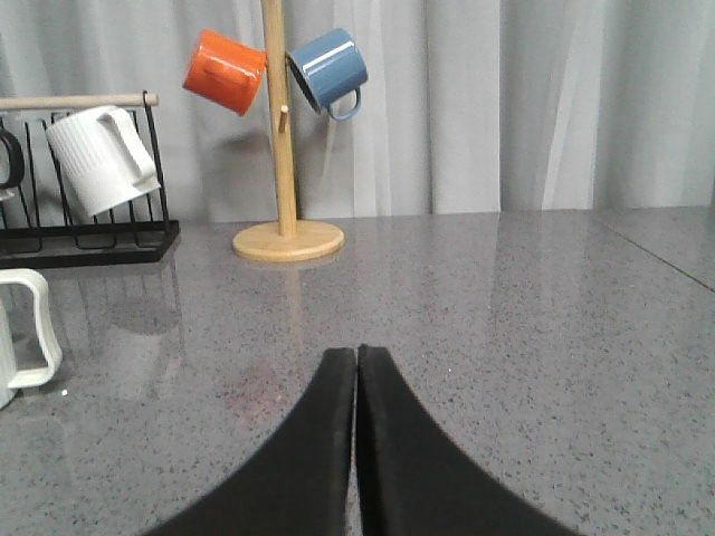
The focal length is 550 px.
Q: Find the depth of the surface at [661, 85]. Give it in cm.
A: About 70 cm.
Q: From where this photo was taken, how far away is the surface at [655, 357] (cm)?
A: Depth: 39 cm.
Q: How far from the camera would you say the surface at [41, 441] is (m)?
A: 0.32 m, roughly.
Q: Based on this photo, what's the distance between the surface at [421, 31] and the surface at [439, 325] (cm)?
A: roughly 42 cm
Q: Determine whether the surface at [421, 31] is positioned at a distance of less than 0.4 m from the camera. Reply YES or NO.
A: NO
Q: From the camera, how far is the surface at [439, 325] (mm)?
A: That's 443 mm.
